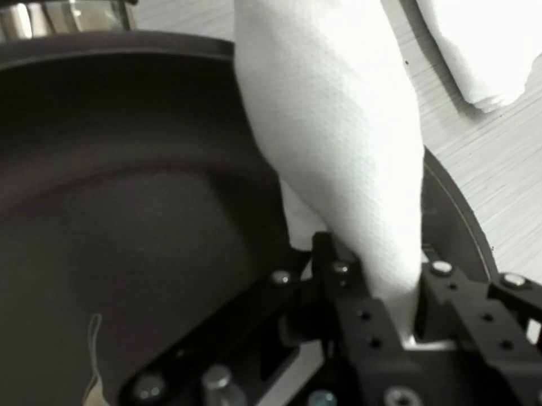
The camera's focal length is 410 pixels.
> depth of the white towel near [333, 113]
115mm.
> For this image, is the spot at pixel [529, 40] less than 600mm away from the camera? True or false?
True.
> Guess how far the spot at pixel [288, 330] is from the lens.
118mm.
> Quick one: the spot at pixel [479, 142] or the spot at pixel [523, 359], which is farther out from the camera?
The spot at pixel [479, 142].
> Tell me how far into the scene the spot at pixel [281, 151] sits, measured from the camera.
127mm.
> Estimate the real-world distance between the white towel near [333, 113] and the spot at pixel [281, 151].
21mm.
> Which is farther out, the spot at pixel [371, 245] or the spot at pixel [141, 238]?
The spot at pixel [141, 238].
